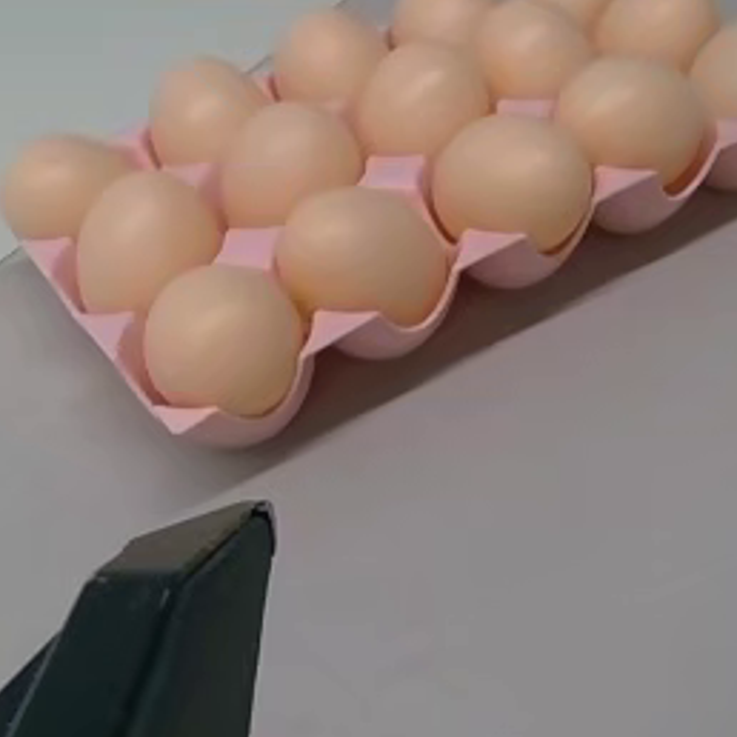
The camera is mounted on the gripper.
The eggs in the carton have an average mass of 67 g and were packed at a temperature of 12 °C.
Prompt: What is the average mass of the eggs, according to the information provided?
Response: 67 g

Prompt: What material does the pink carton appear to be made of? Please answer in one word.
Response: Plastic

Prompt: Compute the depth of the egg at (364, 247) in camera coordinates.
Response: Approx. 0.276 meters.

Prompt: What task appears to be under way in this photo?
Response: The gripper appears to be positioned to handle the eggs in the carton.

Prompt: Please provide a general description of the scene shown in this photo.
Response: A pink carton filled with light brown eggs rests on a plain grey surface and extends beyond the upper right of the view. A dark, angular gripper finger enters from the lower left. The rest of the surface in the foreground is empty.

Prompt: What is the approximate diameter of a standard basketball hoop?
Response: A standard basketball hoop has an inner diameter of about 46 centimetres (18 inches).

